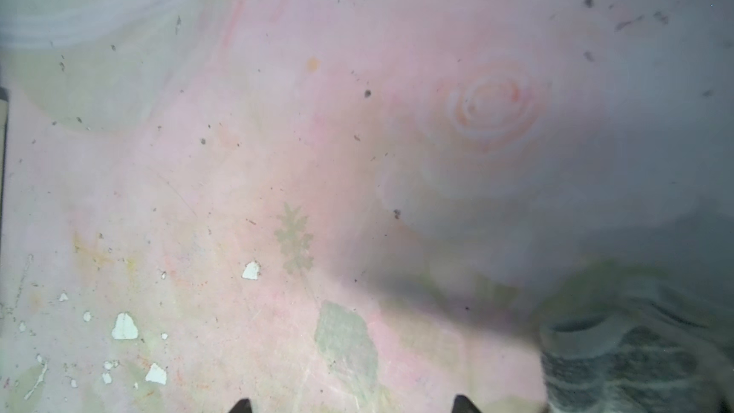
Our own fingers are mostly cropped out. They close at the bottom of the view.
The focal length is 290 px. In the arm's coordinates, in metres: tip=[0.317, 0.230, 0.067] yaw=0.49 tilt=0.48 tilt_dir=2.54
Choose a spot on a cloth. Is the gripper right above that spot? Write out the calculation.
Cloth: at (623, 392)
Spot straight below the gripper: (375, 343)
Error right in the image: about 0.106 m
Error up in the image: about -0.010 m
Image right, in the arm's axes = (cos(yaw), sin(yaw)) = (cos(0.49), sin(0.49)) = (0.882, 0.471)
Image up, in the arm's axes = (-sin(yaw), cos(yaw)) = (-0.471, 0.882)
Move = error right * image right + error up * image up = 0.106 * (0.882, 0.471) + (-0.010) * (-0.471, 0.882) = (0.098, 0.041) m
Goal = tip + move = (0.317, 0.230) + (0.098, 0.041) = (0.415, 0.271) m
Distance to move = sqrt(0.098^2 + 0.041^2) = 0.106 m
Lined up (within 0.02 m)? 0.106 >= 0.02, so no
